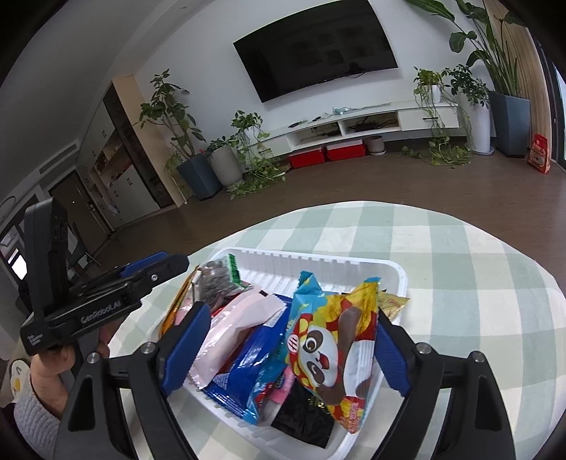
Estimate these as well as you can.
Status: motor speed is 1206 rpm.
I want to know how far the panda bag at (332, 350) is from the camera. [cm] Approx. 9.2 cm.
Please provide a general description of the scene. A hand holds a black gripper over a table with a pale checked cloth, where a white bin contains several colourful packages. Behind the table is a room with a dark floor, a long white cabinet and a wall-mounted television. Several green potted plants stand around the cabinet.
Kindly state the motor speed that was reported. The reported motor speed is 1206 rpm.
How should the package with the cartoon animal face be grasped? It should be gripped gently between the two fingers so that the flexible wrapper and its contents are not crushed.
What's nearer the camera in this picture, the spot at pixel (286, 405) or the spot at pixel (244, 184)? The spot at pixel (286, 405).
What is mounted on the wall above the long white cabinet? A black television
